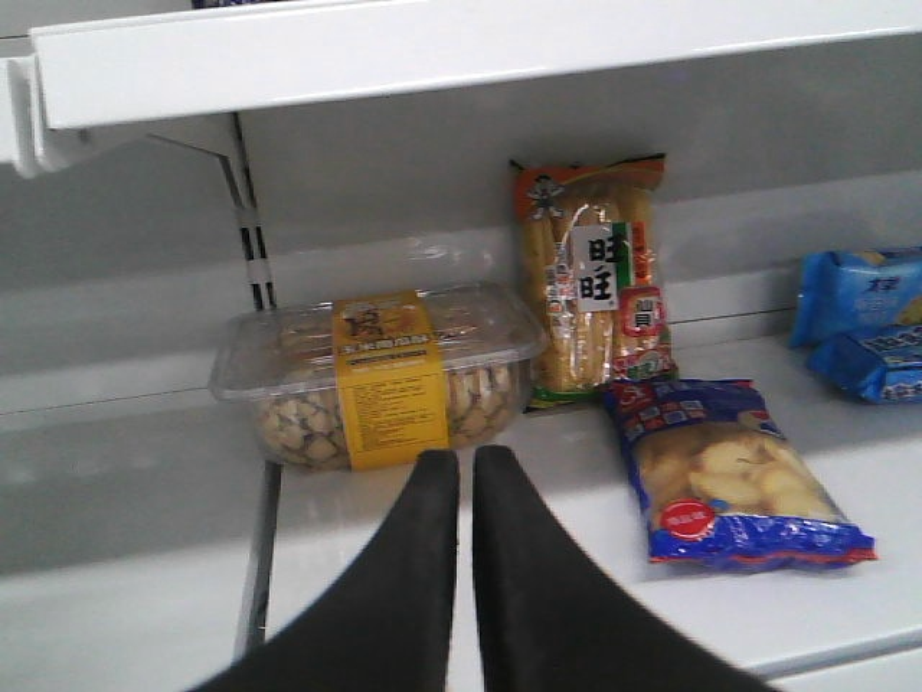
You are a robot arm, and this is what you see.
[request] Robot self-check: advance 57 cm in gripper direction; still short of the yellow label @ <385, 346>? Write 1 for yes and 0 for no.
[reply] 0
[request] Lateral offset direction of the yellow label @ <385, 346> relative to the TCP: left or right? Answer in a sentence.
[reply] In the photo, the yellow label @ <385, 346> is found to the left of the gripper.
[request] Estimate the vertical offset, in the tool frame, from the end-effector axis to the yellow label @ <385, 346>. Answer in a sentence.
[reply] In the gripper's frame, the vertical correction needed to align with the yellow label @ <385, 346> is 12.5 cm down.
